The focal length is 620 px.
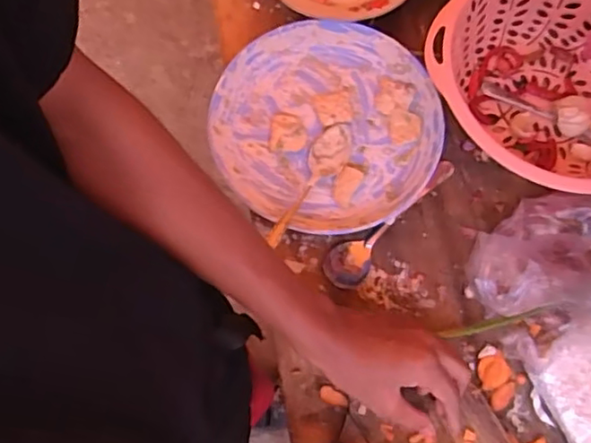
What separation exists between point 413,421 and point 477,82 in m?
0.344

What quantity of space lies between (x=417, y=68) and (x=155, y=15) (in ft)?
3.869

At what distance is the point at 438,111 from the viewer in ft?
1.974

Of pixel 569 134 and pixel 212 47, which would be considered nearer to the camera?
pixel 569 134

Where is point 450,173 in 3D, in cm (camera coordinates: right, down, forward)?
(15.4, -4.8, 60.5)

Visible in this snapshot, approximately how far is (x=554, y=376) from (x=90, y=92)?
0.427 metres

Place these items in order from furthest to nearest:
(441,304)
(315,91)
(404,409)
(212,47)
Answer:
(212,47) → (315,91) → (441,304) → (404,409)

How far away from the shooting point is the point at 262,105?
0.632 meters

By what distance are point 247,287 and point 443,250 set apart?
229mm

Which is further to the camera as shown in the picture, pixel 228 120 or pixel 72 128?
pixel 228 120

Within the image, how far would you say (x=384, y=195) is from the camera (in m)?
0.600

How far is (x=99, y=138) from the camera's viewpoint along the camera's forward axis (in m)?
0.351

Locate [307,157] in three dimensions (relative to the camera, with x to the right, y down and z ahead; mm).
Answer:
(12, -64, 612)

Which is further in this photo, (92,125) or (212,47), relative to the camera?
(212,47)

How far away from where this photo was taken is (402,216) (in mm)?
594

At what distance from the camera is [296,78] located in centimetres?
64.0

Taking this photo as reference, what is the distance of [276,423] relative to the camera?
1.264 m

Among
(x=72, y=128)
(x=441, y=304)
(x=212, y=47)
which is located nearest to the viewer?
(x=72, y=128)

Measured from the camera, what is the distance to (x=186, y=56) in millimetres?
1588

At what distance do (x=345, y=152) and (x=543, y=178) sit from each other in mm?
192

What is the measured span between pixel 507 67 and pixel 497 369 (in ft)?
1.004

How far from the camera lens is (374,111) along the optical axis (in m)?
0.623

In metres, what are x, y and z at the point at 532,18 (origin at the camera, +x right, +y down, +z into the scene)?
(0.248, -0.213, 0.624)
